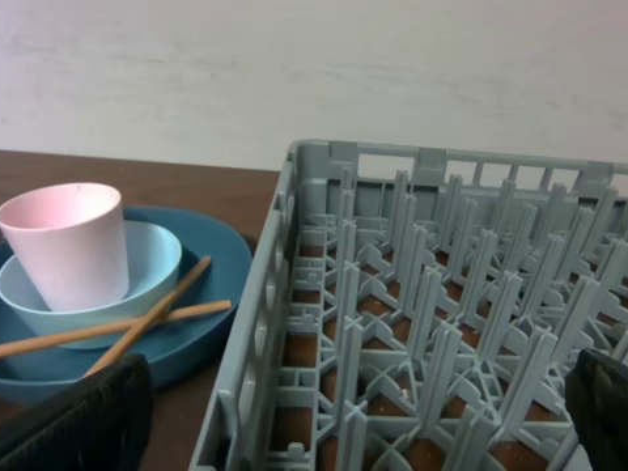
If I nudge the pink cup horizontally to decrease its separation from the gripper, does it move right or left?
right
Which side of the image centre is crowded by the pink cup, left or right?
left
